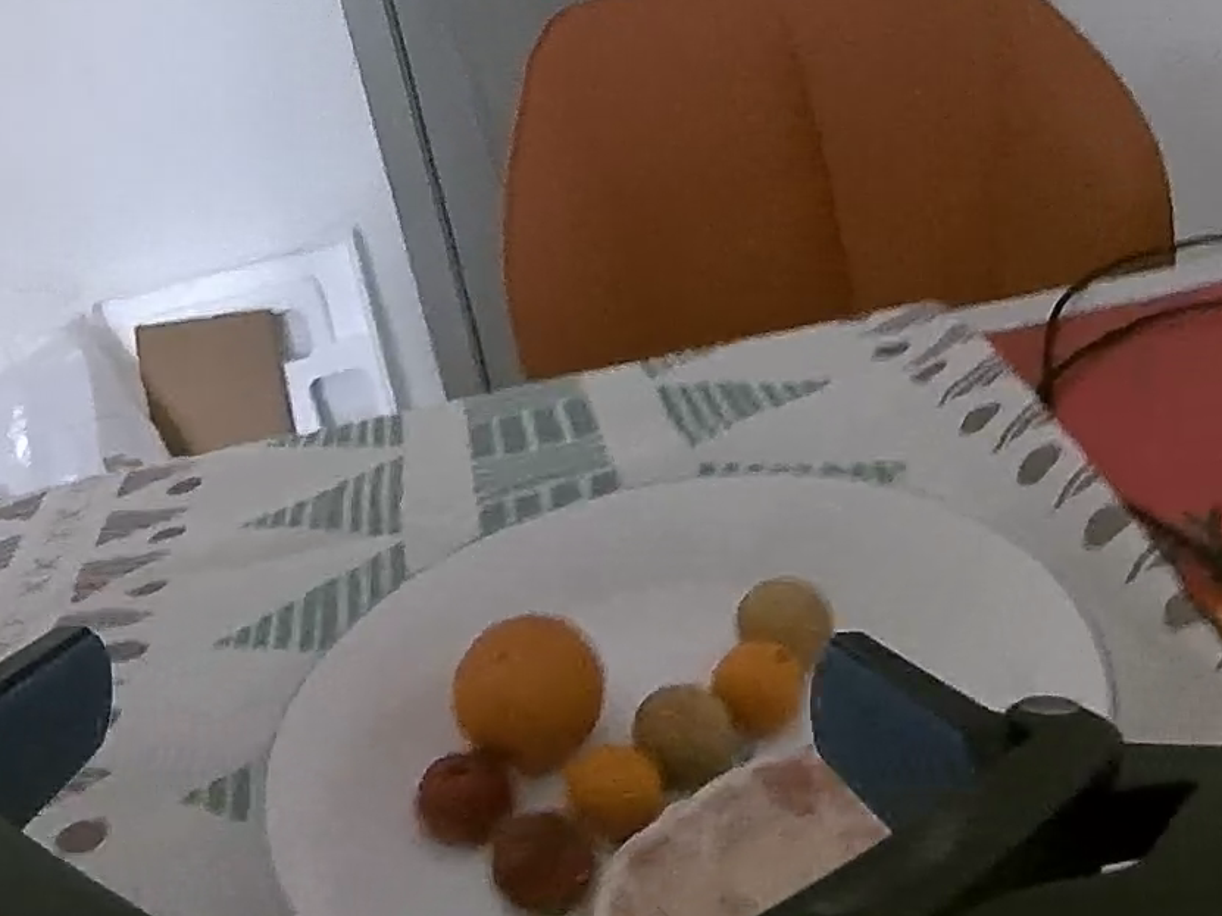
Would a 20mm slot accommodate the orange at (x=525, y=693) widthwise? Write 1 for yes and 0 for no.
0
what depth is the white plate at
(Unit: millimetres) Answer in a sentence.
The white plate has a depth from the camera of 324mm.
